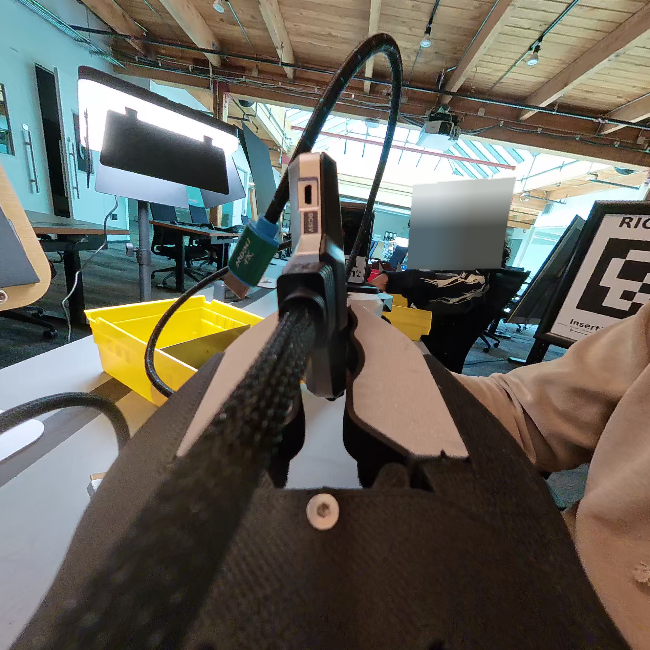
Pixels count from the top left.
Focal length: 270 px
How much is the distance from the point at (421, 281) to the point at (128, 392)? Answer in m. Just the number. Answer: 0.934
How much is the distance from the point at (475, 86) to the point at (611, 443)? Answer in m. Just the number. Answer: 5.598
How much is the distance from the point at (512, 144) to the point at (55, 362)? Answer in m. Just the number. Answer: 6.121
The point at (611, 443) is how far from the camera? Answer in m. Just the number. Answer: 0.281
Does the point at (128, 392) lie beyond 0.2 metres of the camera? Write 1 for yes and 0 for no. Answer: 1
how far away is the point at (512, 144) from the camera in this shot
Answer in m. Just the number. Answer: 4.458
